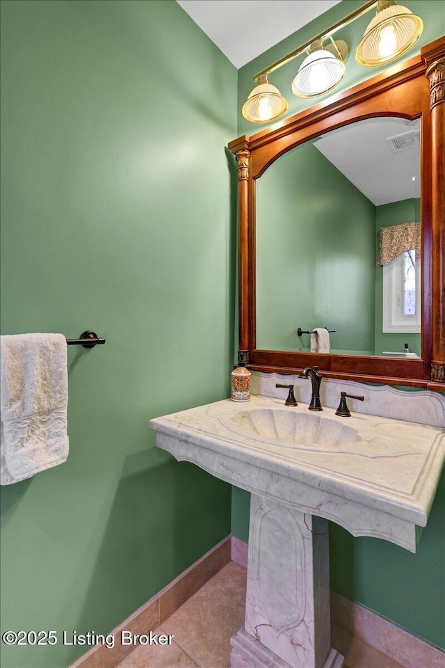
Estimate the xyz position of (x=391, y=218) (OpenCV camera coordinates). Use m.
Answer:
(0.62, -0.42, 1.12)

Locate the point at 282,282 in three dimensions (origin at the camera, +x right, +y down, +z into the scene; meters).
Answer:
(0.29, -0.24, 1.46)

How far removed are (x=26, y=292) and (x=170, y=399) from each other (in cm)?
64

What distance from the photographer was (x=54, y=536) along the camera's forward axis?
2.98ft

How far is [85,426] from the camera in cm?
98

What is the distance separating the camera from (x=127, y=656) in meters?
1.07

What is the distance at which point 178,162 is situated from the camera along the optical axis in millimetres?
1251

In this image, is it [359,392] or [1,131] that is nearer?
[1,131]

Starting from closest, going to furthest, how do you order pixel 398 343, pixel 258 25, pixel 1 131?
pixel 1 131 → pixel 398 343 → pixel 258 25

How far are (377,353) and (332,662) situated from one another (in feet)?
3.31

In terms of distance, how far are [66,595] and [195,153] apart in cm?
168

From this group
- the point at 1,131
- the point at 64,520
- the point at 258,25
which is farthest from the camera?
the point at 258,25

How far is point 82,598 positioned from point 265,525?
24.7 inches

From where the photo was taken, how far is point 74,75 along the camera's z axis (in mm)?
929

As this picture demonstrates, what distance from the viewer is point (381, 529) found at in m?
0.63

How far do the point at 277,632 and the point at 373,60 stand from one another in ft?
6.39

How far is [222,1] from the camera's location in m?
1.23

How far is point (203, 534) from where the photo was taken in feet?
4.59

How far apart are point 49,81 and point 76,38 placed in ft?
0.63

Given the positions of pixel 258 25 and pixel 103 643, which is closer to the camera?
pixel 103 643

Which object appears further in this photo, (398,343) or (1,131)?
(398,343)

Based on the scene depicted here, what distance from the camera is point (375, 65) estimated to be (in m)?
1.10

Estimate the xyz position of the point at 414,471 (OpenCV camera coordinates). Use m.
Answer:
(0.44, 0.31, 0.69)
